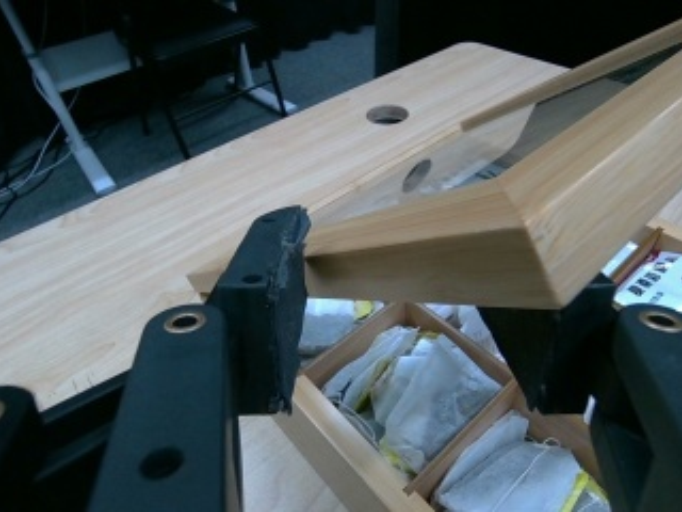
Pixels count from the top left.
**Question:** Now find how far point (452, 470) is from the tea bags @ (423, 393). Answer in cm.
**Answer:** 3.4 centimetres

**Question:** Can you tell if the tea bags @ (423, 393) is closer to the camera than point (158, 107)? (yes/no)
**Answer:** yes

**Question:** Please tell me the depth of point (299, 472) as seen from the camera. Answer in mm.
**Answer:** 250 millimetres

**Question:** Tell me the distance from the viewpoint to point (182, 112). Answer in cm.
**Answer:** 207.2 centimetres

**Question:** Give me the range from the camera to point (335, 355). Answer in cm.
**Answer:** 21.6 centimetres

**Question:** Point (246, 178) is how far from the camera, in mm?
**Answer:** 463 millimetres

